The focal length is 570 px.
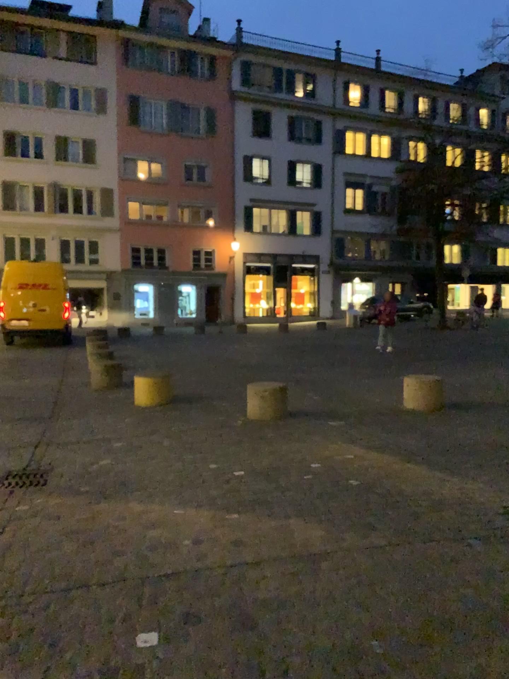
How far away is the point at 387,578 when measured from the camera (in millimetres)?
2775

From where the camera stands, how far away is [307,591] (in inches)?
104

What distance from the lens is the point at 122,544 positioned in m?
3.24

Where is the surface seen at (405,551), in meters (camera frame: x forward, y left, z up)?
(3.08, -0.83, -1.20)

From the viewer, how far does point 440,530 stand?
340 cm

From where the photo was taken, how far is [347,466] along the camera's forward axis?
15.2 ft

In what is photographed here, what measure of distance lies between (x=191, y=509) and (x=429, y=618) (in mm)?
1777

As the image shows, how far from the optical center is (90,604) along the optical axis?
257 cm

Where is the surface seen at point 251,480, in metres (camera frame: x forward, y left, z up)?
(4.33, 0.01, -1.13)

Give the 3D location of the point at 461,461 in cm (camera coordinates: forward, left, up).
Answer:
(489, -180, -112)

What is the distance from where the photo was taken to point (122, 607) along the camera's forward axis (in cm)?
254

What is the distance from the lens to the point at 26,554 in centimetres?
314

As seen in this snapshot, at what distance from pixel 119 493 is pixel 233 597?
1735mm

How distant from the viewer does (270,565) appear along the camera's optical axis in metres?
2.93
